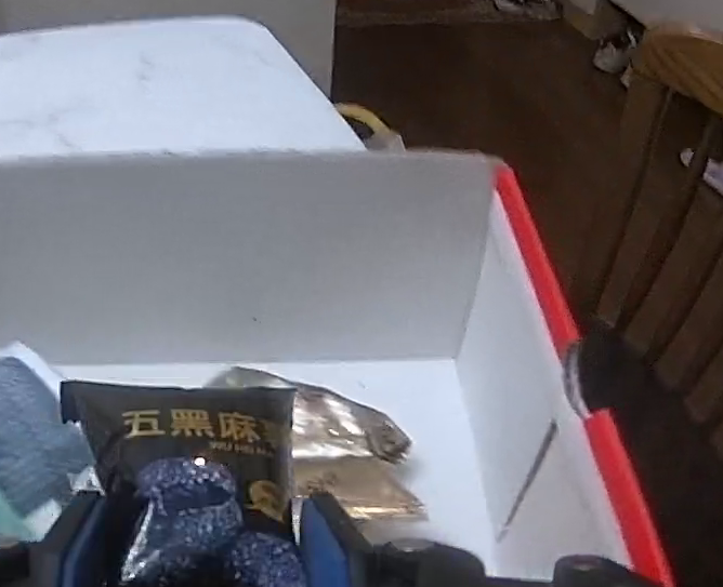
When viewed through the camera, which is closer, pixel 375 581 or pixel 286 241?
pixel 375 581

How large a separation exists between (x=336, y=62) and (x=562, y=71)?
0.708m

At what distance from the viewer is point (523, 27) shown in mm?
2616

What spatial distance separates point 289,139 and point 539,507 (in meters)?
0.318

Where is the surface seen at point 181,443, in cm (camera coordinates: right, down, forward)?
(-3.2, 2.7, 14.2)

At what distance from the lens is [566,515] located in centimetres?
23.7

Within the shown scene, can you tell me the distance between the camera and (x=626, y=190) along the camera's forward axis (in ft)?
2.698

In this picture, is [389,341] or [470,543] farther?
[389,341]

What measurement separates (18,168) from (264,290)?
4.42 inches

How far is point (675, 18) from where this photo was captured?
6.990ft

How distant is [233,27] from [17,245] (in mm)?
387

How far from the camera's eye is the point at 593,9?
253.1 cm

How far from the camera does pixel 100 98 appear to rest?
529 millimetres

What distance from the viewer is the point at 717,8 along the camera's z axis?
6.415 feet

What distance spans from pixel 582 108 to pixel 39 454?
2184mm

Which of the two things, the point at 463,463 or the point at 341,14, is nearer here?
the point at 463,463

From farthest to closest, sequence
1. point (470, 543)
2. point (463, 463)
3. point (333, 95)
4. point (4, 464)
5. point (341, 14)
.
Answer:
point (341, 14) > point (333, 95) > point (463, 463) > point (470, 543) > point (4, 464)

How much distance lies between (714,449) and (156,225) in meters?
0.674

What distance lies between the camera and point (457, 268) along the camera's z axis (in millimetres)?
337

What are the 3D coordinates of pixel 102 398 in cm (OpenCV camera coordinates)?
(-5.1, 2.1, 15.2)

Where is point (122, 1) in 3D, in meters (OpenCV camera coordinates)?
(-0.379, -0.489, 1.230)

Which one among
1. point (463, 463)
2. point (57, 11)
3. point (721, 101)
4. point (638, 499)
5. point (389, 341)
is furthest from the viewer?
point (57, 11)

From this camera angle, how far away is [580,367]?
0.242m
